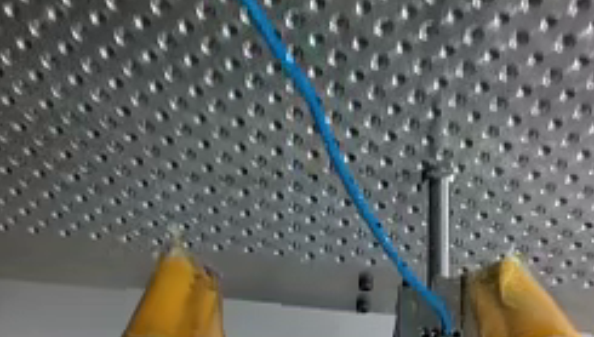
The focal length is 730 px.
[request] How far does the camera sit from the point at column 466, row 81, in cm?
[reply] Roughly 34 cm.
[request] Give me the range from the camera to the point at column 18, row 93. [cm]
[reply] Roughly 39 cm.
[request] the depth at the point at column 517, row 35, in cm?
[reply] Roughly 32 cm.
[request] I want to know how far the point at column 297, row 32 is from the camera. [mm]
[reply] Roughly 333 mm.
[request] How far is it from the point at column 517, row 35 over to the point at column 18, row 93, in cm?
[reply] Roughly 25 cm.
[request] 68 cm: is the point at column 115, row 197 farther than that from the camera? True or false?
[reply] False.
